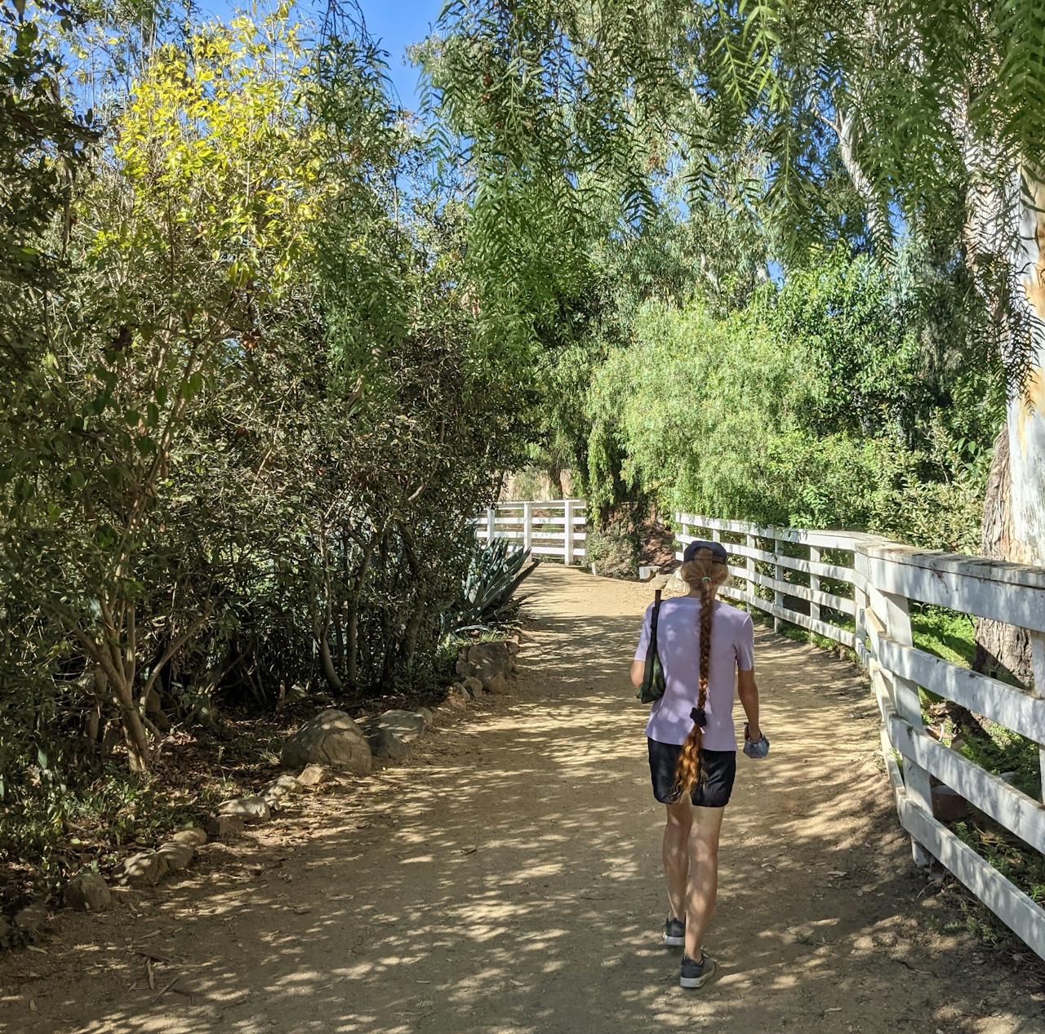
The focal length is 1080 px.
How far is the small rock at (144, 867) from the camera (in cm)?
553.9
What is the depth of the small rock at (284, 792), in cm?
698.0
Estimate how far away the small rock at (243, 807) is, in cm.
652.7
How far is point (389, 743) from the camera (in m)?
7.984
